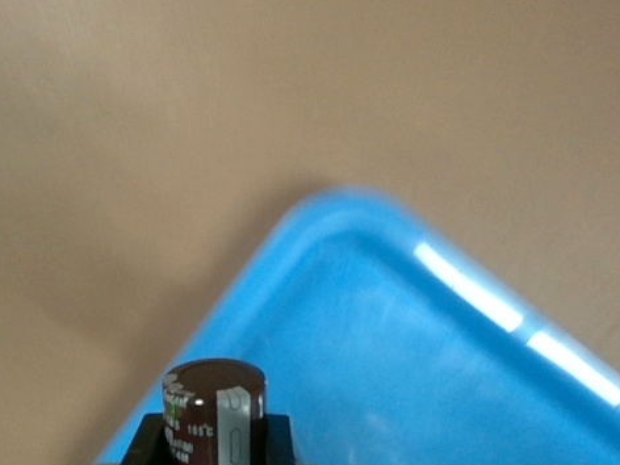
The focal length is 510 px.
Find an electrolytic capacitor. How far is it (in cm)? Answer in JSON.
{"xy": [212, 436], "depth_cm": 13.3}
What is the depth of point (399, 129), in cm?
23.7
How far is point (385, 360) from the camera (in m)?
0.25
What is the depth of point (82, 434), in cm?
26.1
